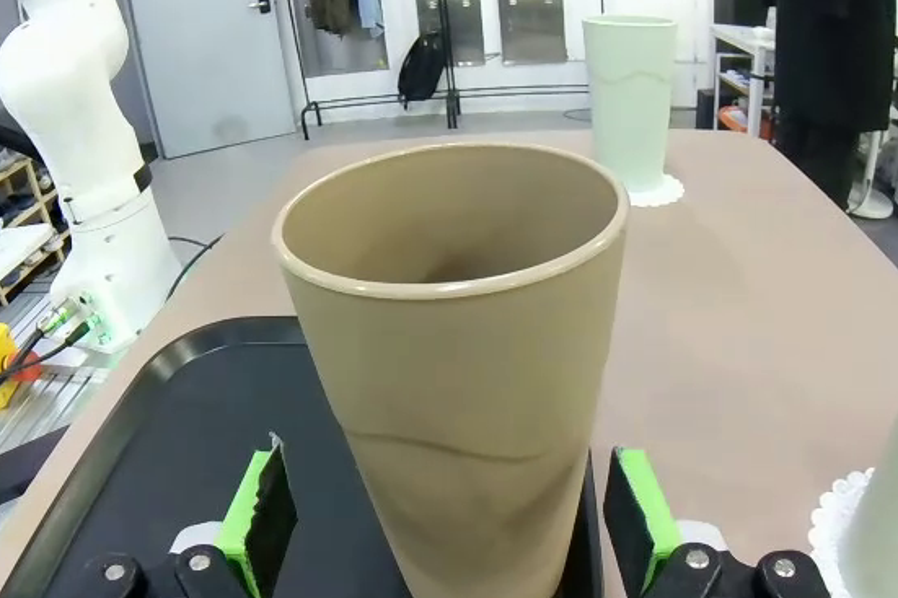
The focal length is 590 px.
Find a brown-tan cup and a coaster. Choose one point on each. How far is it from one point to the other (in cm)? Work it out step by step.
Brown-tan cup: at (400, 263), depth ~ 18.1 cm
Coaster: at (835, 512), depth ~ 21.6 cm
Gap in the image plane ~ 22.2 cm
Depth gap = 21.6 - 18.1 = 3.5 cm
Distance = sqrt(gap in the image plane**2 + depth gap**2) = sqrt(22.2**2 + 3.5**2) = 22.5 cm
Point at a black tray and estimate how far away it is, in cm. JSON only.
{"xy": [162, 470], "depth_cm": 28.3}
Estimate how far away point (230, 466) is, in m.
0.283
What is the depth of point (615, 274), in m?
0.126
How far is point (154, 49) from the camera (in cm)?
355.4
